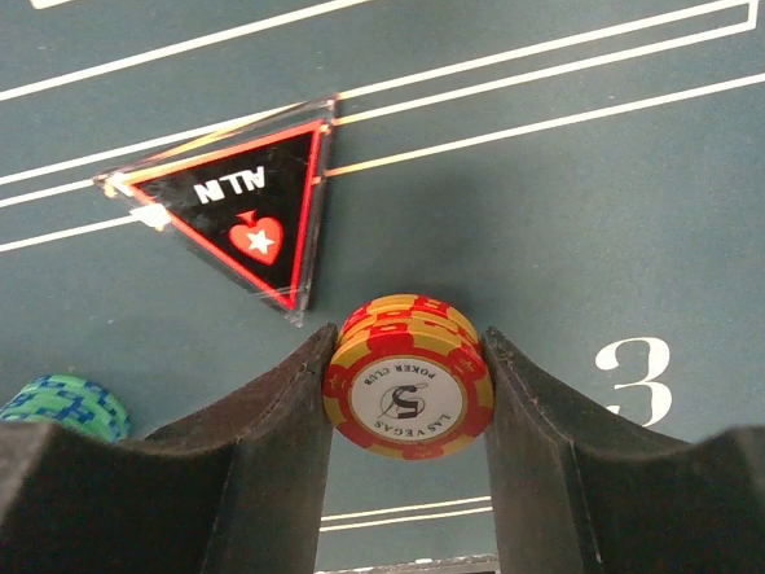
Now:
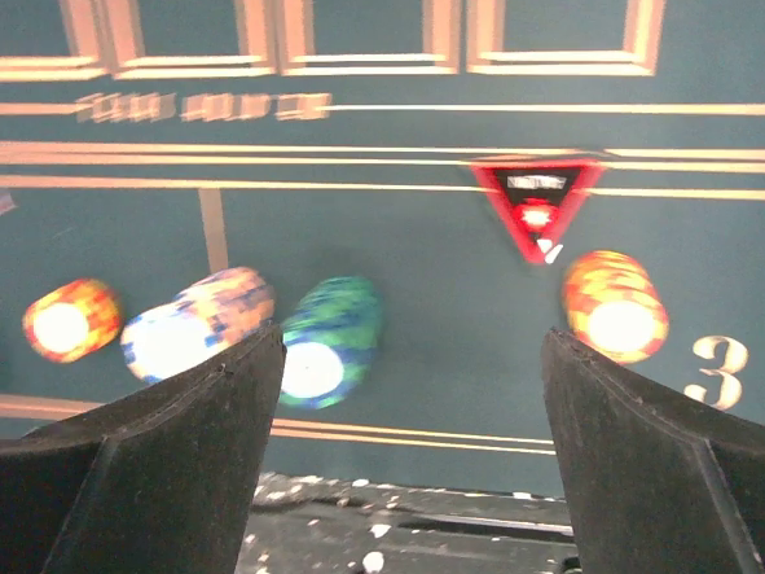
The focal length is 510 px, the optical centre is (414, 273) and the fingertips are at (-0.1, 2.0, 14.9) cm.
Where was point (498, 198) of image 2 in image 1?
[187, 226]
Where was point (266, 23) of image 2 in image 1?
out of view
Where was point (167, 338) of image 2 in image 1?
out of view
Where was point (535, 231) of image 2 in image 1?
[267, 264]
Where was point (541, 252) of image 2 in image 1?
[291, 294]
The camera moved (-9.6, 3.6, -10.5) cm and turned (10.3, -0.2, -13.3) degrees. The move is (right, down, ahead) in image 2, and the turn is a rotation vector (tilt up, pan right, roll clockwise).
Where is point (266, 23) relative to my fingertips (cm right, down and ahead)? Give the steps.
In image 1: out of view, so can't triangulate
Depth by eye ≈ 24.7 cm
Right of the camera ≈ -7.3 cm
Down from the camera ≈ -12.2 cm
Offset = (right, down, depth) - fingertips = (-7.3, -12.2, 24.7) - (-0.1, 2.0, 14.9) = (-7.2, -14.2, 9.8) cm
If I closed now, would that point be between the fingertips? no
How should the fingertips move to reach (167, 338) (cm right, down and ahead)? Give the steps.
In image 1: out of view, so can't triangulate
Depth by eye ≈ 22.9 cm
Right of the camera = (x - centre x) · depth / focal length = (167 - 414) · 22.9 / 510 = -11.1 cm
Down from the camera = (y - centre y) · depth / focal length = (338 - 273) · 22.9 / 510 = 2.9 cm
Offset = (right, down, depth) - fingertips = (-11.1, 2.9, 22.9) - (-0.1, 2.0, 14.9) = (-11.0, 0.9, 8.0) cm
If I closed now, would that point be between the fingertips? no
